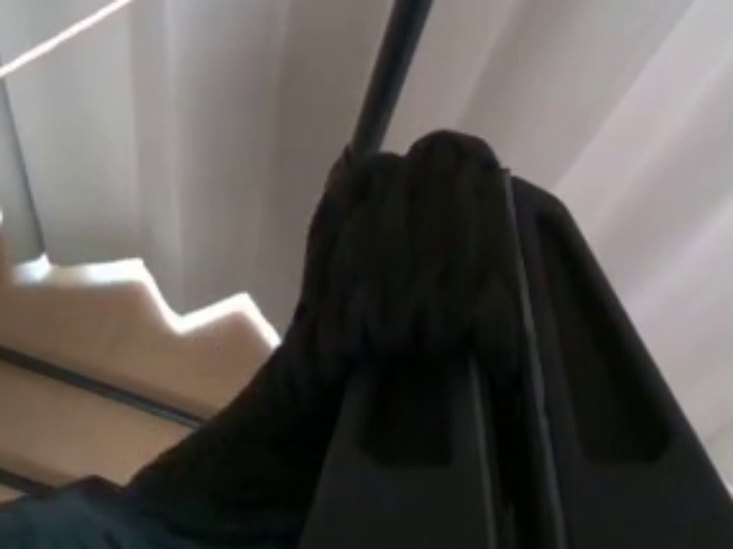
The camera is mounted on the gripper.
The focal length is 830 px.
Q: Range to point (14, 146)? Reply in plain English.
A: Approximately 109.3 cm.
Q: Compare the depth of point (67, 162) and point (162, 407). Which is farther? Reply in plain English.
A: Point (162, 407) is the more distant one.
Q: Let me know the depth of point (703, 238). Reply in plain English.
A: Close to 90.1 cm.
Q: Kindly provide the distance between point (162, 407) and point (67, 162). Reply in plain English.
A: Estimated: 40.5 cm.
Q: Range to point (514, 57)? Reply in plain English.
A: Looks like 82.2 cm.
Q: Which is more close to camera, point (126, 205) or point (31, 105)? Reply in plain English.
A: Point (31, 105) is the nearer one.
